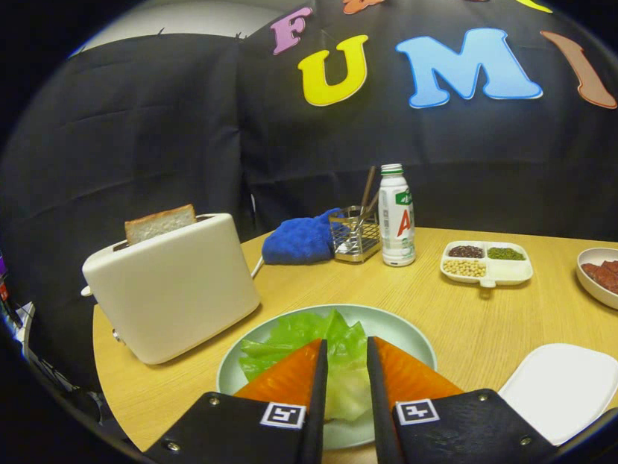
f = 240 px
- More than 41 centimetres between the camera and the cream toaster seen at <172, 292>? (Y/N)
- N
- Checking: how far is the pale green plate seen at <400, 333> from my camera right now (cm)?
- about 21.6 centimetres
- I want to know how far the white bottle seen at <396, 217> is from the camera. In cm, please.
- about 40.5 centimetres
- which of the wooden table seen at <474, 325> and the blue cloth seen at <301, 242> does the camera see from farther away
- the blue cloth
